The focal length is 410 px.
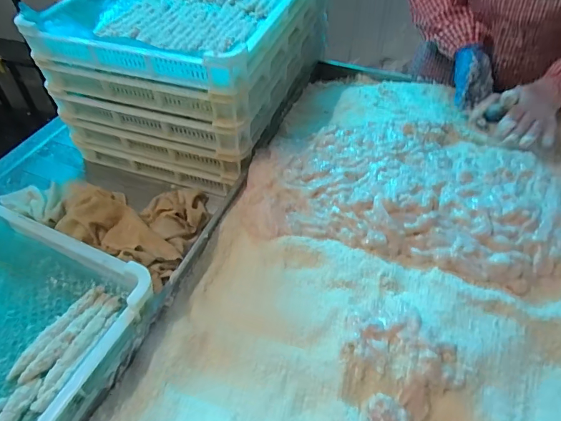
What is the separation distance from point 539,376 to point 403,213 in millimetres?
238

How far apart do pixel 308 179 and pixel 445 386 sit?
0.33 metres

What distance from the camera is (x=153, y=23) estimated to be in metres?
0.70

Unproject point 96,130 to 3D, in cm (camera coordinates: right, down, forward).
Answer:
(-35.8, -15.6, 77.9)

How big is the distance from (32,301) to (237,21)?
55.5 centimetres

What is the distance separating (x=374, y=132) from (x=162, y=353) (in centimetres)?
46.9

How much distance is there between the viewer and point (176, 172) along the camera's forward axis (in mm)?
788

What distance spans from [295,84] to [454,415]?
2.209ft

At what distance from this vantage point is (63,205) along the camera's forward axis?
2.415 ft

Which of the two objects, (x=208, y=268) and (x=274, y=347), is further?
(x=208, y=268)

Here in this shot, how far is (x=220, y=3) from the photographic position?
762mm

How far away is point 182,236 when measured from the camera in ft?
2.23

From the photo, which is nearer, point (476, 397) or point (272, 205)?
point (476, 397)

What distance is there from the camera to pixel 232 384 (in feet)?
1.63

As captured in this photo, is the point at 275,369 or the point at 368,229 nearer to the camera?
the point at 275,369

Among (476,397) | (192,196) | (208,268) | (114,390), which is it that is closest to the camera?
(476,397)

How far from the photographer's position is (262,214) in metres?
0.62

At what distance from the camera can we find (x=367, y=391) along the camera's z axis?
45.5 cm

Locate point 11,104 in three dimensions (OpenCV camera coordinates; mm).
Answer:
(-1398, -552, 2054)

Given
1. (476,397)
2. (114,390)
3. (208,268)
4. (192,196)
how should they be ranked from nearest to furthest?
1. (476,397)
2. (114,390)
3. (208,268)
4. (192,196)

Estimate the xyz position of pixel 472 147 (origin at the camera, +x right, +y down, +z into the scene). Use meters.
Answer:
(0.332, -0.111, 0.709)

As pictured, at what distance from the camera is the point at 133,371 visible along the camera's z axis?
515 mm

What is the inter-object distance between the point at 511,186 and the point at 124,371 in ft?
1.94
